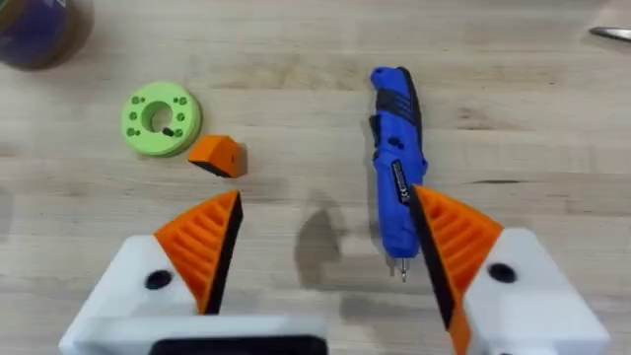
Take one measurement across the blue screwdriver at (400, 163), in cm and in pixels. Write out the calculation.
True span: about 20.0 cm
Opposite edges: (391, 68), (409, 258)
Apparent span = sqrt((409 - 391)^2 + (258 - 68)^2) = 191 px
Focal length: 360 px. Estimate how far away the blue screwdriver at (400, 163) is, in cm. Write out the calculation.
Distance = focal length * true span / apparent span = 360 * 20.0 / 191 = 37.7 cm
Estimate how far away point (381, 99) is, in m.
0.387
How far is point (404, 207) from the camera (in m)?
0.352
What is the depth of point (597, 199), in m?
0.382
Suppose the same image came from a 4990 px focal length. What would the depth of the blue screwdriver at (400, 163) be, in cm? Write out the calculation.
Distance = focal length * true span / apparent span = 4990 * 20.0 / 191 = 522.5 cm
